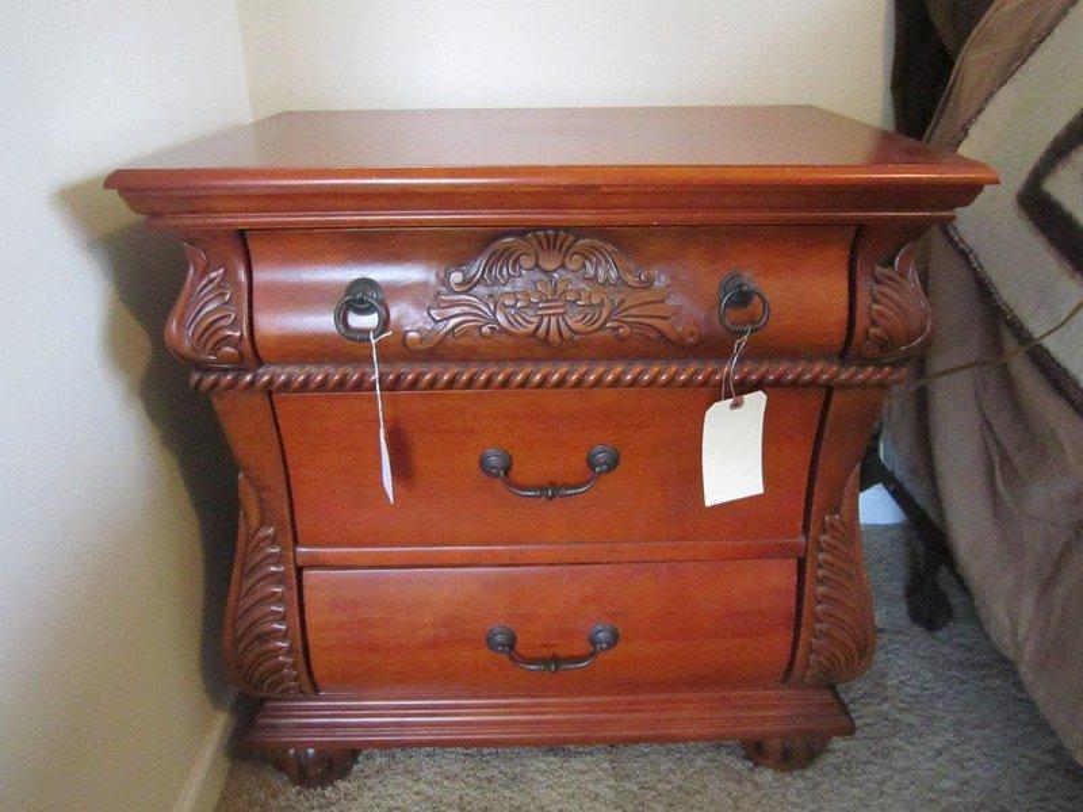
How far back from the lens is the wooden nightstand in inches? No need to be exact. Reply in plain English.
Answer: Estimated at 31 inches.
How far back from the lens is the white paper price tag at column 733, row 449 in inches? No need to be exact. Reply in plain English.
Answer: Estimated at 31 inches.
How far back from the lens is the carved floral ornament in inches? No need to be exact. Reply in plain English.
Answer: Estimated at 29 inches.
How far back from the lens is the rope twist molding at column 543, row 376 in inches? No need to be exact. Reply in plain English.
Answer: Estimated at 29 inches.
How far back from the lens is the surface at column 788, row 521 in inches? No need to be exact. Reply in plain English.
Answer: Estimated at 33 inches.
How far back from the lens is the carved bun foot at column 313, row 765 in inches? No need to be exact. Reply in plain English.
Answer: Estimated at 36 inches.
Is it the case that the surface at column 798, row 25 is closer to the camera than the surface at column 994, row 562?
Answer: No
